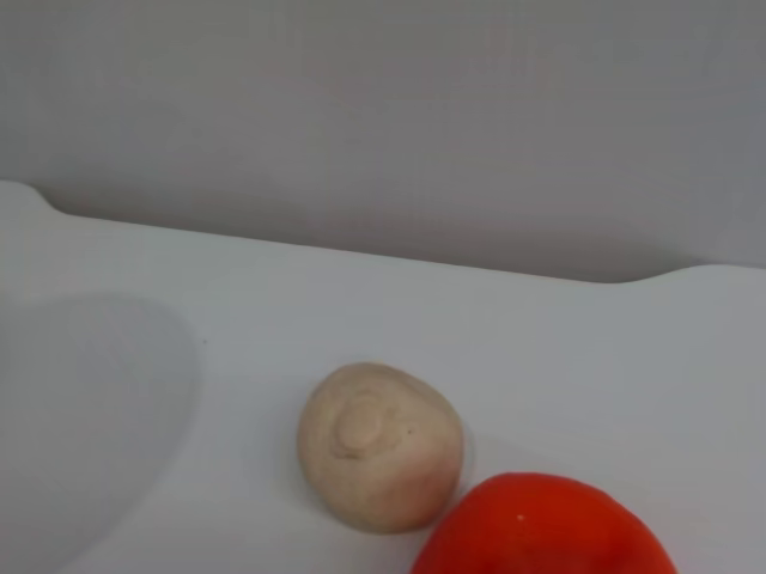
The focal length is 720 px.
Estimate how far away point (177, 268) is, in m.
0.38
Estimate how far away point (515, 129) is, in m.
0.32
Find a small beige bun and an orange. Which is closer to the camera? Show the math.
Small beige bun: pixel (378, 445), depth: about 24.7 cm
Orange: pixel (540, 526), depth: about 22.1 cm
Comparison: 22.1 < 24.7
Closer to the camera: orange
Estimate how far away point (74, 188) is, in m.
0.43
